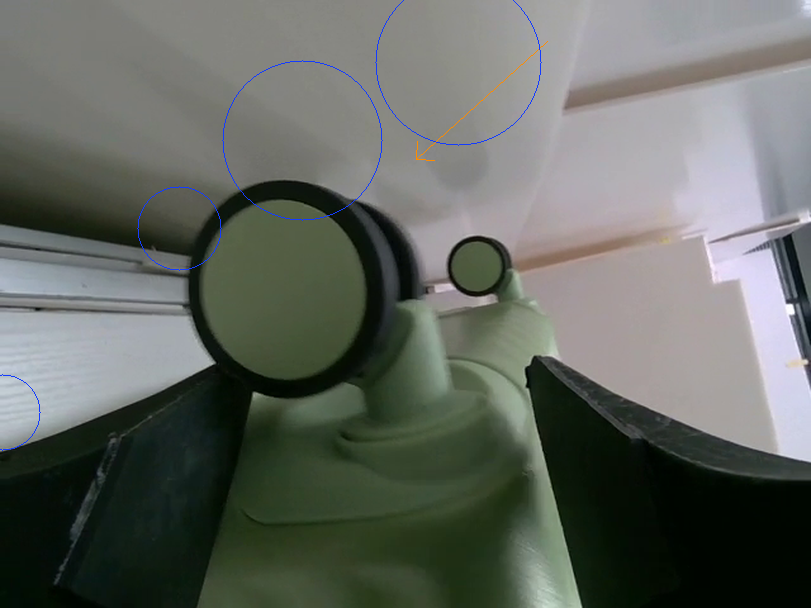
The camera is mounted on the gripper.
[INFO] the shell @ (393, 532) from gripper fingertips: 47 mm
